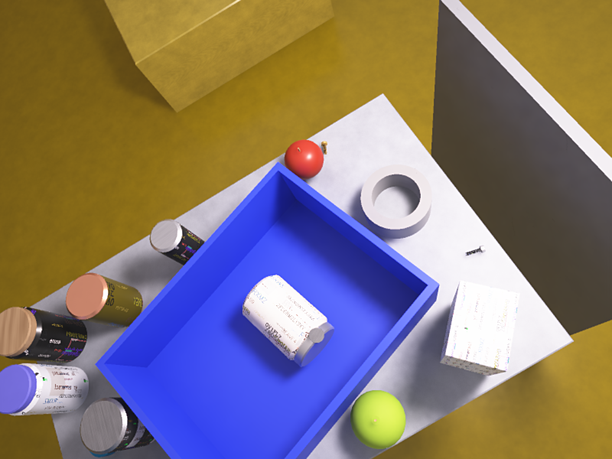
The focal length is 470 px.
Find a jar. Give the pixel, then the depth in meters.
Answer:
(40, 335), 0.726 meters

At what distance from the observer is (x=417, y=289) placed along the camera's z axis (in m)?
0.700

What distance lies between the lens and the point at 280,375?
0.736m

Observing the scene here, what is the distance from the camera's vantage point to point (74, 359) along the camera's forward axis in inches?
32.25

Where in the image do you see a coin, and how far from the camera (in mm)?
(316, 335), 661 mm

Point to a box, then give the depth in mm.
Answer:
[480,329], 553 mm

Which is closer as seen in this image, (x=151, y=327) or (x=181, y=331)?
(x=151, y=327)

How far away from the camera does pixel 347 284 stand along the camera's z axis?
759 millimetres

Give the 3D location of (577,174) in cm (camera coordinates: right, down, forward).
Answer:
(37.6, -7.7, 65.5)

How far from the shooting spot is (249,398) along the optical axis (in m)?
0.735

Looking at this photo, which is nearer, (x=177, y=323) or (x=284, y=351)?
(x=284, y=351)

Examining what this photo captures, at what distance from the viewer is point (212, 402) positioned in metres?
0.746

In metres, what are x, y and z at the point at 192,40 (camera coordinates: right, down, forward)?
(-0.396, -0.658, 1.646)

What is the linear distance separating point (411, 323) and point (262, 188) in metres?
0.295

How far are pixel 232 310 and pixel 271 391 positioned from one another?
0.146m

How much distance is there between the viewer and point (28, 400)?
681 mm

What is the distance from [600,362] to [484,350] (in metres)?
0.986

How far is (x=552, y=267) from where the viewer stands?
35.68 inches

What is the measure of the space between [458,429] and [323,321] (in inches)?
33.57
